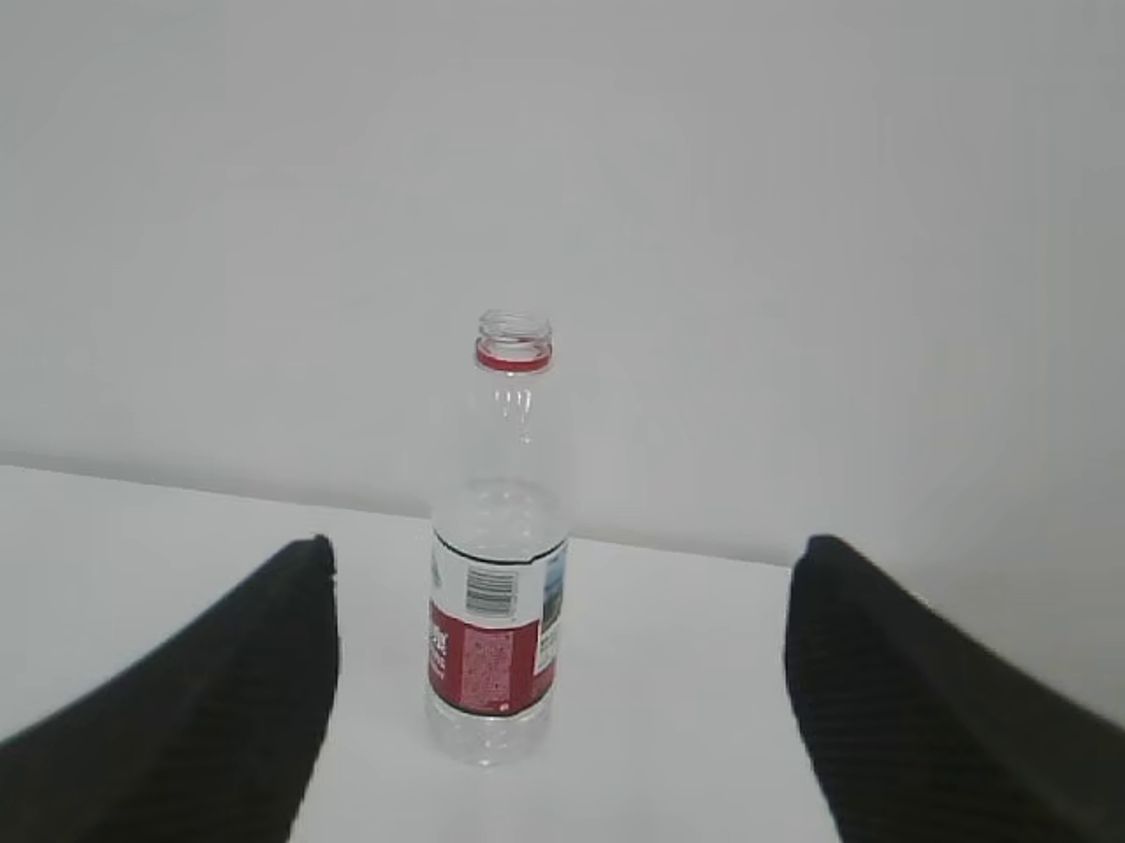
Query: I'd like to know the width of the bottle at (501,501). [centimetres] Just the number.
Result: 5.7
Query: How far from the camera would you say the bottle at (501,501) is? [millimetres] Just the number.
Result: 365
